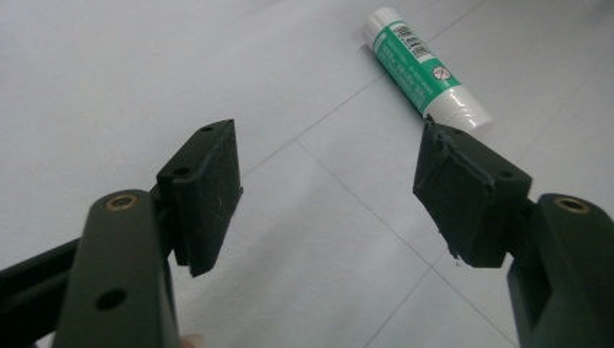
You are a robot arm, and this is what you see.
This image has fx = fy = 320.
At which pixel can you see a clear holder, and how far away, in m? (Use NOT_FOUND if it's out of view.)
NOT_FOUND

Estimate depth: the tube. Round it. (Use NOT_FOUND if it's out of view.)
about 0.17 metres

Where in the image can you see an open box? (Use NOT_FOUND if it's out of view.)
NOT_FOUND

